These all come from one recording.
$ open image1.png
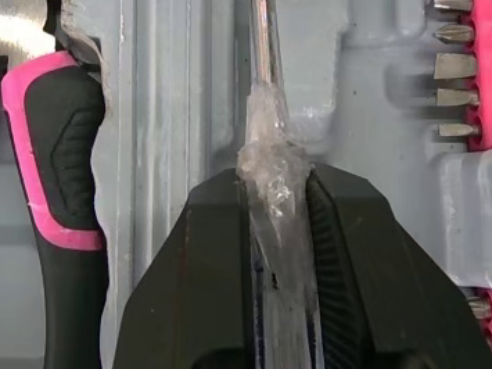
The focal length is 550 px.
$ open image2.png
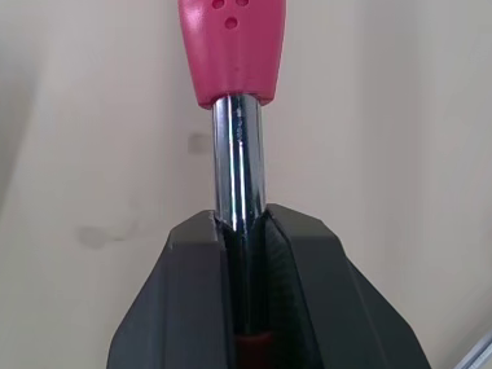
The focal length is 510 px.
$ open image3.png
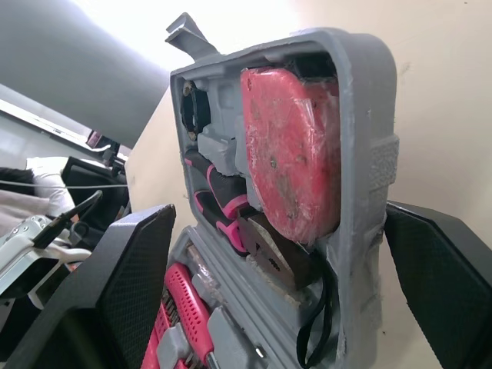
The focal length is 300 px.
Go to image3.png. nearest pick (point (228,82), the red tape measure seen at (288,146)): The red tape measure seen at (288,146).
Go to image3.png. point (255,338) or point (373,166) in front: Point (373,166).
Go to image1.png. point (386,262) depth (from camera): 7.1 cm.
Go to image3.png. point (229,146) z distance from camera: 16.2 cm.
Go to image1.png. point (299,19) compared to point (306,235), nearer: Point (306,235).
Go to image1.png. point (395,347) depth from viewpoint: 6.1 cm.
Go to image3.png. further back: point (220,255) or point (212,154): Point (220,255).
